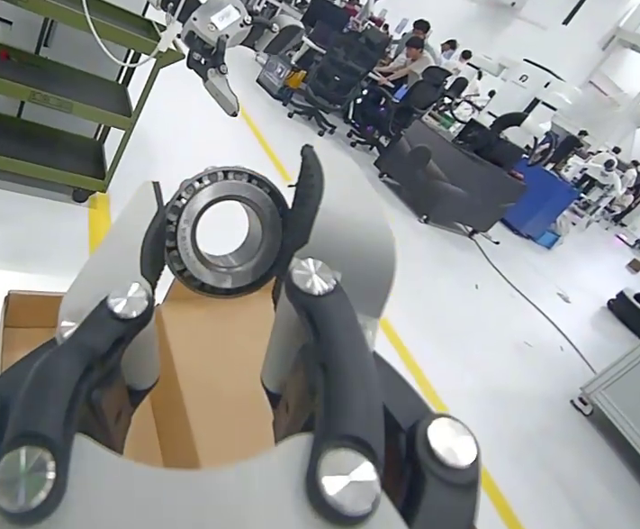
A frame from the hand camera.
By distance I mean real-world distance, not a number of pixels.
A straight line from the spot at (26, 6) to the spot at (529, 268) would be 426cm long.
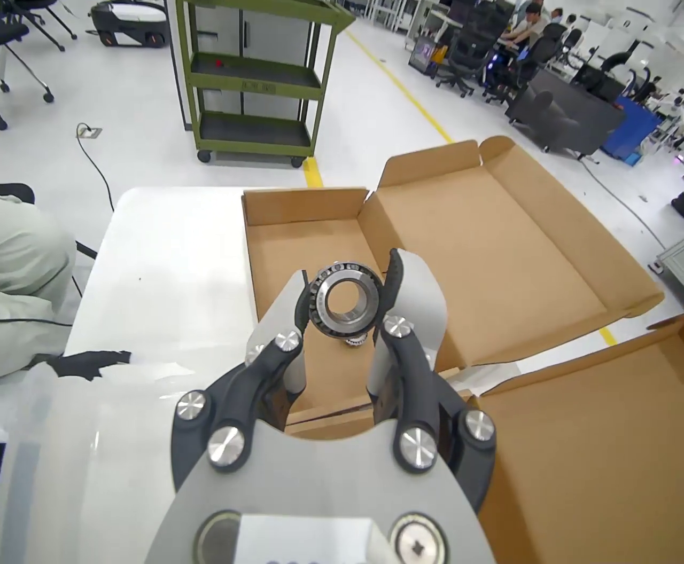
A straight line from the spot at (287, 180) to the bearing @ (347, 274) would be 147cm long.
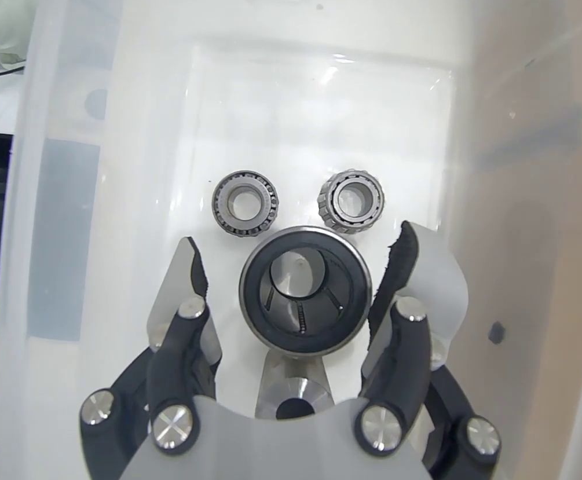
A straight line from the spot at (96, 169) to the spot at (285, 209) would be 12cm long.
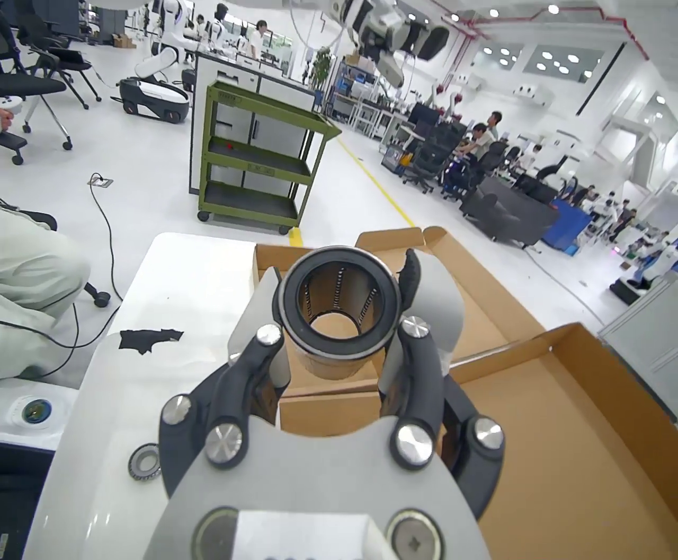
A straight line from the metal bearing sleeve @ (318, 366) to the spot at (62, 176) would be 229cm long.
